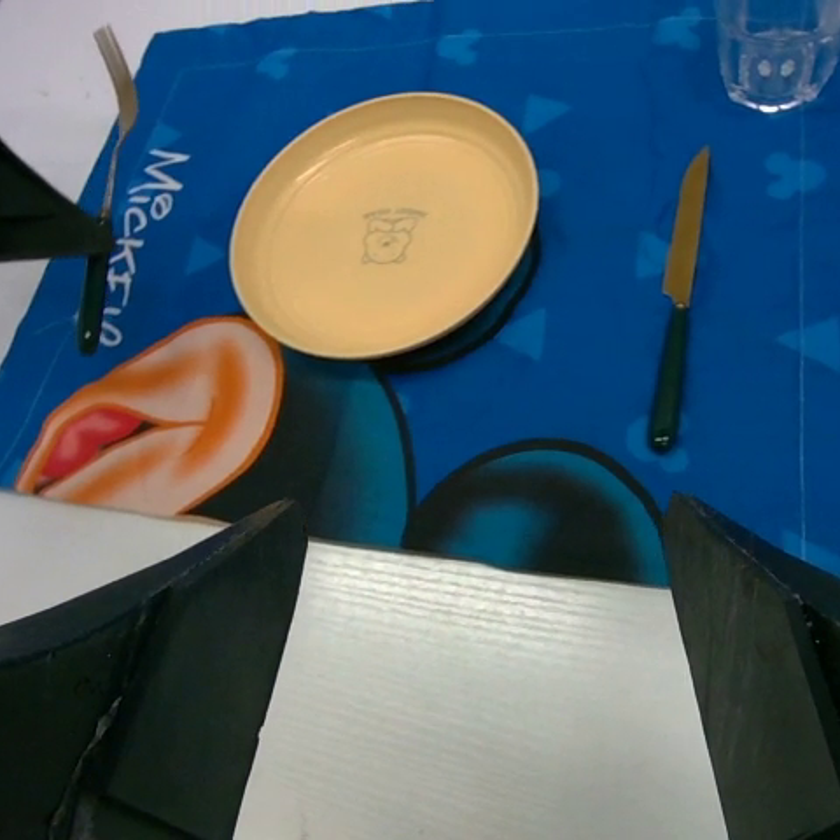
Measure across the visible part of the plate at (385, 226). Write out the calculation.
Real size ≈ 19.7 cm
Opposite edges: (240, 299), (529, 154)
Apparent size = √((529 - 240)² + (299 - 154)²) = 323 px
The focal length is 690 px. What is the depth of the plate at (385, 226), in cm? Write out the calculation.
Distance = focal length × real size / apparent size = 690 × 19.7 / 323 = 42.1 cm
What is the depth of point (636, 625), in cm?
32.4
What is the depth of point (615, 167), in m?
0.425
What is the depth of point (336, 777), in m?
0.331
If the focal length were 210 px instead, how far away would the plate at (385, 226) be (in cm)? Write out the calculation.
Distance = focal length × real size / apparent size = 210 × 19.7 / 323 = 12.8 cm
